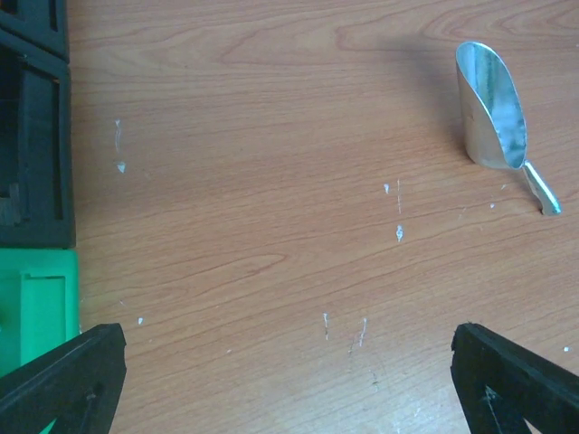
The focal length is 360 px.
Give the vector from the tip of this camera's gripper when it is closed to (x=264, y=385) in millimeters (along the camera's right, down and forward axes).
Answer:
(-15, 80, 147)

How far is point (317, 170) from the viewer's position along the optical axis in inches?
11.15

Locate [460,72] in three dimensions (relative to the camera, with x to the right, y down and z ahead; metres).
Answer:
(0.131, -0.110, 0.263)

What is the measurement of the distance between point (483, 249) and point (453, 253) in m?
0.032

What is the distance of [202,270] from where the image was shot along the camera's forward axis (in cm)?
24.7

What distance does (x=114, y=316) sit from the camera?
228 mm

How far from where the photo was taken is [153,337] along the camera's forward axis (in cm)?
23.1

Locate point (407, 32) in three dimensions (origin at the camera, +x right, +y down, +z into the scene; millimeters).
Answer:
(116, -178, 334)

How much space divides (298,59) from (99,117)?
0.164 metres

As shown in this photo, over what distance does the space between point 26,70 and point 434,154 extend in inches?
12.03

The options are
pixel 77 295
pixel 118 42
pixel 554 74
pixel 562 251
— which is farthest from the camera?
pixel 554 74

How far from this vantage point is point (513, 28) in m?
0.370

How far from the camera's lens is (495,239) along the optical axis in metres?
0.313

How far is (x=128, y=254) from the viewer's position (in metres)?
0.237

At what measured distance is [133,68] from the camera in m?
0.262

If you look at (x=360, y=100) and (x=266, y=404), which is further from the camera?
(x=360, y=100)

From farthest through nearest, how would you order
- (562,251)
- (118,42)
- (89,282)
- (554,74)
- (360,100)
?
(554,74) → (562,251) → (360,100) → (118,42) → (89,282)

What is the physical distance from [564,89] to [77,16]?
463 mm

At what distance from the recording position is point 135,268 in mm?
236

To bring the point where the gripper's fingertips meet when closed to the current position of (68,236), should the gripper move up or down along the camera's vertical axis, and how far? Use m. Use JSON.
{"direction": "up", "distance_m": 0.024}

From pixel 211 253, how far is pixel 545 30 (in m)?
0.428

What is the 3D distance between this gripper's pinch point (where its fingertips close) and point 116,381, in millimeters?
45

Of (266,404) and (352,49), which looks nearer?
(266,404)

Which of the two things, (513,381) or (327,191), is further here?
(327,191)

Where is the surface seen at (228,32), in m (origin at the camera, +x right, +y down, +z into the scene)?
(-0.047, -0.153, 0.288)

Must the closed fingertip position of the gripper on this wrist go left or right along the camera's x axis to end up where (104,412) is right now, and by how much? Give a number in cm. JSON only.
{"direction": "left", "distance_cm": 4.5}

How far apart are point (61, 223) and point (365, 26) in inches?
11.70
